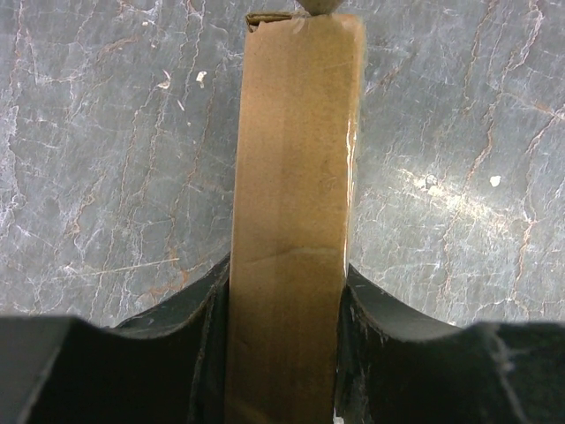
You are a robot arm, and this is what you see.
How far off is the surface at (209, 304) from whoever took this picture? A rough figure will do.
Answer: 88 millimetres.
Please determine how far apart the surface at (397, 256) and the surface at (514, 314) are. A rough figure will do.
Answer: 86 millimetres.
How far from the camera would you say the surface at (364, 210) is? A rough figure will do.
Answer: 227 millimetres.
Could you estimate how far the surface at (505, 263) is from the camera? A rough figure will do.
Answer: 224 millimetres.
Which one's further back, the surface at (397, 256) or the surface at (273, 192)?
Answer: The surface at (397, 256).
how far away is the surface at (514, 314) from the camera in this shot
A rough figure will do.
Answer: 226 millimetres.
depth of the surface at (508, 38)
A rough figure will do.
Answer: 216 millimetres.
